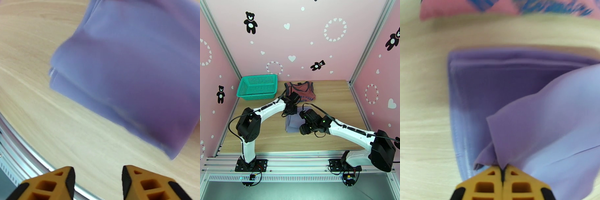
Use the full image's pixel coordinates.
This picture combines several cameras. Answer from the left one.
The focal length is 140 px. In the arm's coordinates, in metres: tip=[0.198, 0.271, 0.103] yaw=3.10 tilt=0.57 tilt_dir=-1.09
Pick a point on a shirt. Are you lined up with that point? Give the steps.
Shirt: pixel (144, 65)
Going straight down, the gripper lands at: (120, 140)
Gap right in the picture ≈ 0.034 m
Gap up in the picture ≈ 0.098 m
Picture right, in the arm's axes = (cos(yaw), sin(yaw)) = (cos(3.10), sin(3.10)) = (-0.999, 0.042)
Picture up, in the arm's axes = (-sin(yaw), cos(yaw)) = (-0.042, -0.999)
Move = gap right * picture right + gap up * picture up = 0.034 * (-0.999, 0.042) + 0.098 * (-0.042, -0.999) = (-0.038, -0.096) m
Goal = tip + move = (0.198, 0.271) + (-0.038, -0.096) = (0.160, 0.175) m
Length of the move = sqrt((-0.038)^2 + (-0.096)^2) = 0.103 m
Lined up (within 0.02 m)? 0.103 >= 0.02, so no
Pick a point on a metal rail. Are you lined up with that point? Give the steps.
Metal rail: pixel (10, 141)
Going straight down, the gripper lands at: (120, 140)
Gap right in the picture ≈ -0.241 m
Gap up in the picture ≈ -0.036 m
Picture right, in the arm's axes = (cos(yaw), sin(yaw)) = (cos(3.10), sin(3.10)) = (-0.999, 0.042)
Picture up, in the arm's axes = (-sin(yaw), cos(yaw)) = (-0.042, -0.999)
Move = gap right * picture right + gap up * picture up = -0.241 * (-0.999, 0.042) + (-0.036) * (-0.042, -0.999) = (0.242, 0.026) m
Goal = tip + move = (0.198, 0.271) + (0.242, 0.026) = (0.440, 0.297) m
Length of the move = sqrt(0.242^2 + 0.026^2) = 0.243 m
Lined up (within 0.02 m)? 0.243 >= 0.02, so no
